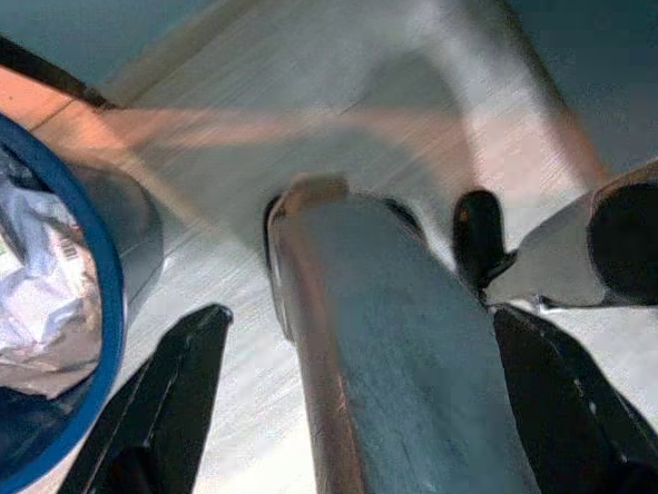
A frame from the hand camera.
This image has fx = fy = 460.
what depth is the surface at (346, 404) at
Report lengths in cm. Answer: 11.7 centimeters from the camera.
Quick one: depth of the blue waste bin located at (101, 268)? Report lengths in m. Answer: 0.287 meters or so.
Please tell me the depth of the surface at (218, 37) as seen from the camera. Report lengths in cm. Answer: Roughly 54.4 centimeters from the viewpoint.
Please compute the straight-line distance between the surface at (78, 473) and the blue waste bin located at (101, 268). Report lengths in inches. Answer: roughly 9.7 inches
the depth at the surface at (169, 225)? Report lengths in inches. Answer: Maybe 22.1 inches.
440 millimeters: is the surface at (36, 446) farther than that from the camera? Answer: No
